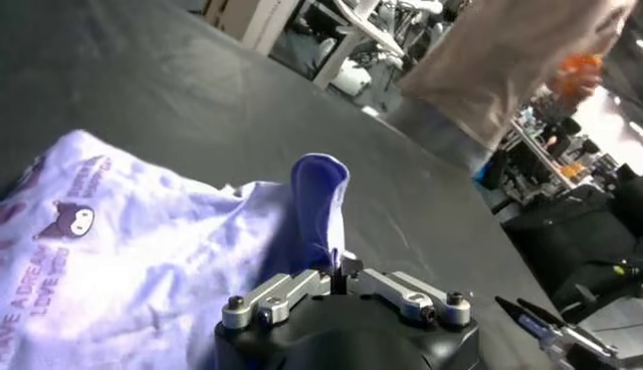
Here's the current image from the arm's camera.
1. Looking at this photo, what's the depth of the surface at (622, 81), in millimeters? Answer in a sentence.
The camera is separated from the surface at (622, 81) by 4049 mm.
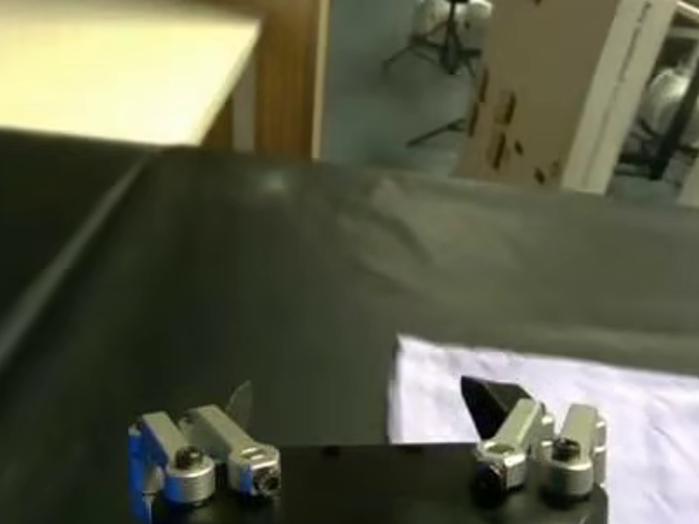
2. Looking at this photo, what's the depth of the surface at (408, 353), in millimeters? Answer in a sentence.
The camera is separated from the surface at (408, 353) by 367 mm.
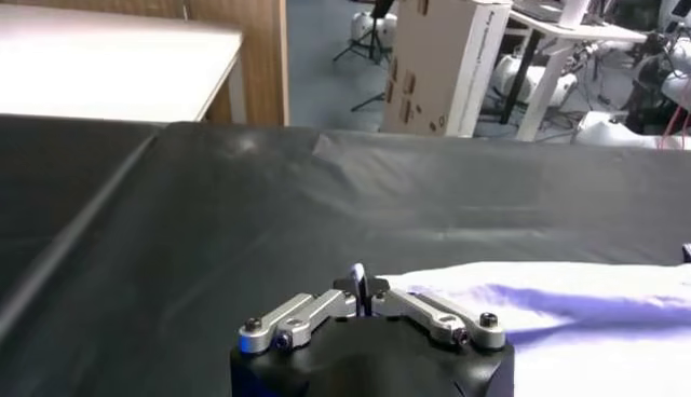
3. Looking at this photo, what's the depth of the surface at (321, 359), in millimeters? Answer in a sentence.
The camera is separated from the surface at (321, 359) by 144 mm.
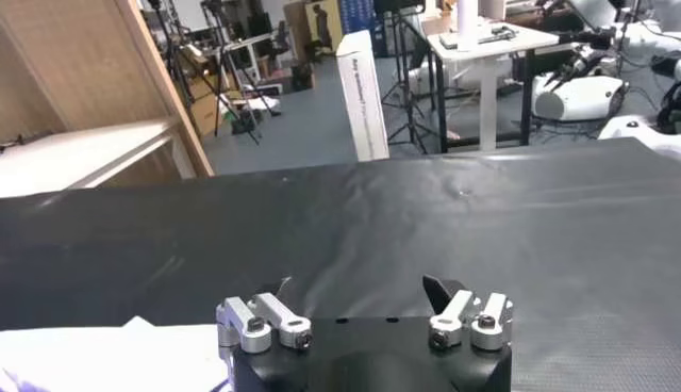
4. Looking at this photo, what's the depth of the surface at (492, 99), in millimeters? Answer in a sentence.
The camera is separated from the surface at (492, 99) by 1326 mm.
